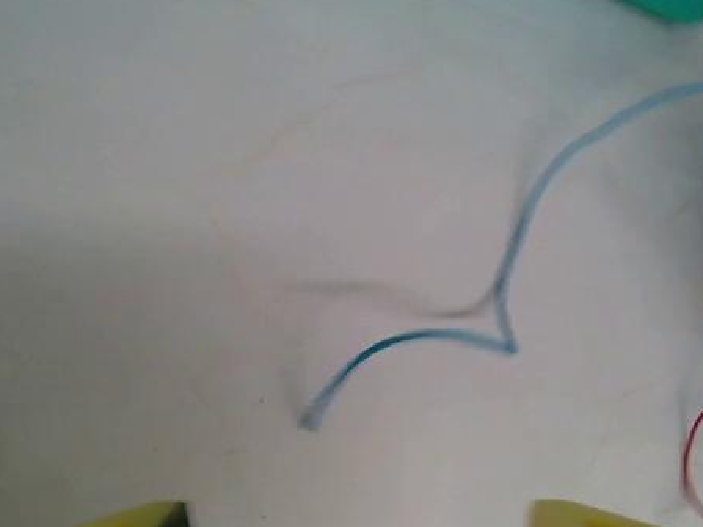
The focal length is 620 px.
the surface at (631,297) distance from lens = 0.249 meters
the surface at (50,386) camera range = 0.123 meters
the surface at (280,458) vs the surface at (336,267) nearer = the surface at (280,458)
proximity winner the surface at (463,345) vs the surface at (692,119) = the surface at (463,345)
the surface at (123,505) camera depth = 0.125 meters
